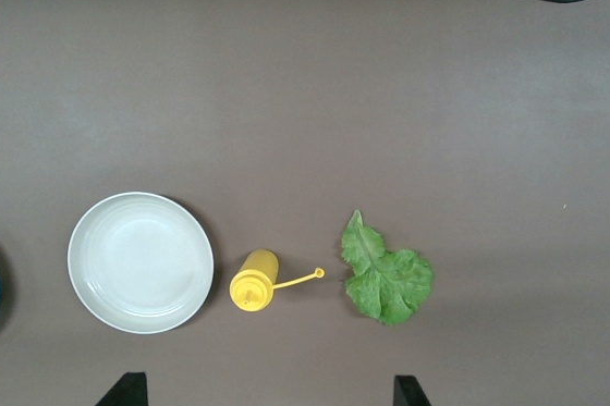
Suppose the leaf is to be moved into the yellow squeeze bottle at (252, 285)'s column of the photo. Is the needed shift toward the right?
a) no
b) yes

a

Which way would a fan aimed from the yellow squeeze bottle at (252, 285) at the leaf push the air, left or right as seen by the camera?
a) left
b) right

b

